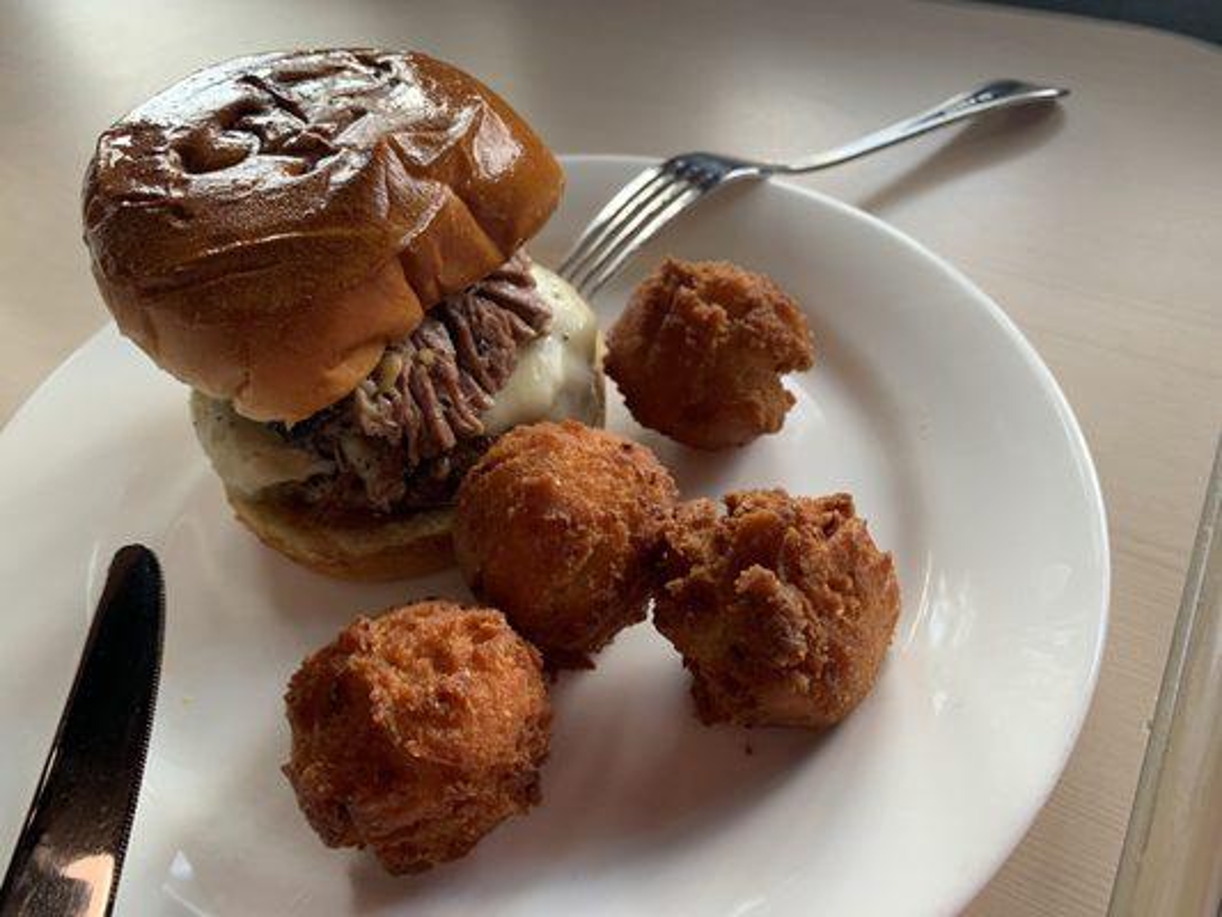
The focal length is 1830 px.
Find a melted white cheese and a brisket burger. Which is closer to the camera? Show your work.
Melted white cheese: at (517, 404), depth ≈ 41.2 cm
Brisket burger: at (340, 290), depth ≈ 37.1 cm
Compare the depths: 37.1 < 41.2
Closer: brisket burger
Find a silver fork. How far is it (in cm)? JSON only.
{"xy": [721, 173], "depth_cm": 49.2}
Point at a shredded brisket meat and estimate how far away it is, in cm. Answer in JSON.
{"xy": [425, 400], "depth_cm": 39.7}
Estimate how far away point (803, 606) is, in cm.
34.9
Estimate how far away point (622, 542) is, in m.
0.369
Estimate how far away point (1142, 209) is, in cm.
50.0
